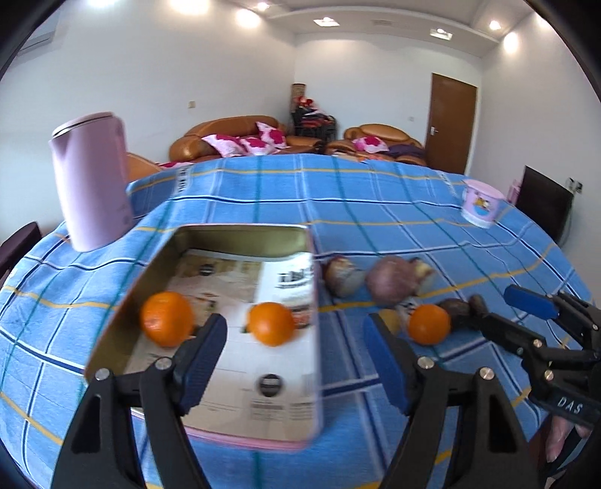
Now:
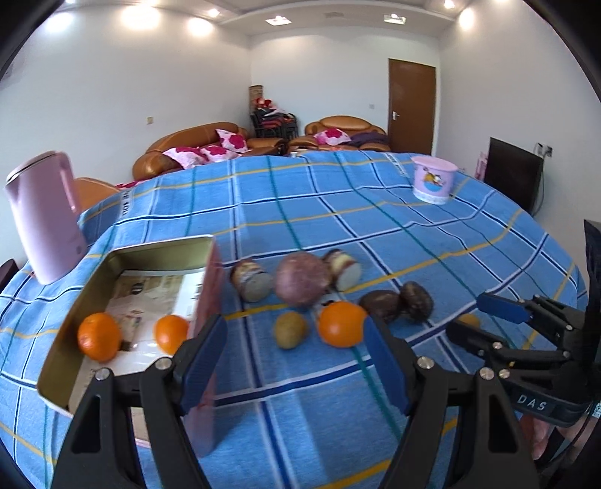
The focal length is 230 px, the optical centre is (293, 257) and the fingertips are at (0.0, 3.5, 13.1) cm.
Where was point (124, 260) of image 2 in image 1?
[193, 238]
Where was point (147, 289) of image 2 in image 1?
[219, 272]
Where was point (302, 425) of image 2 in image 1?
[399, 414]
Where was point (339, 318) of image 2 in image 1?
[428, 319]
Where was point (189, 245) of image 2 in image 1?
[271, 233]
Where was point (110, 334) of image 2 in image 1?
[184, 317]
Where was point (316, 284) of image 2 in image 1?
[408, 286]
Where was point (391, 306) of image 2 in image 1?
[464, 313]
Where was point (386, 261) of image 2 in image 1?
[449, 274]
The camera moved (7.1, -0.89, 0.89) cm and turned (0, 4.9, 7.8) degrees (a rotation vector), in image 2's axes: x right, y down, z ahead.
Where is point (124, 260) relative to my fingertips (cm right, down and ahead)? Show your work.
Match in image 1: (193, 238)
Lens distortion: too large to triangulate
Depth by eye ≈ 23.0 cm
Right of the camera ≈ -21.0 cm
Down from the camera ≈ 0.4 cm
Offset = (right, down, depth) − fingertips = (-21.0, 0.4, 23.0) − (0.0, 3.5, 13.1) = (-21.0, -3.1, 9.9) cm
Between the fingers? no
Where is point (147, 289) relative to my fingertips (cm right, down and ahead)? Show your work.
Match in image 1: (219, 272)
Lens distortion: too large to triangulate
Depth by eye ≈ 22.5 cm
Right of the camera ≈ -17.0 cm
Down from the camera ≈ 3.7 cm
Offset = (right, down, depth) − fingertips = (-17.0, 3.7, 22.5) − (0.0, 3.5, 13.1) = (-17.0, 0.2, 9.4) cm
Between the fingers? no
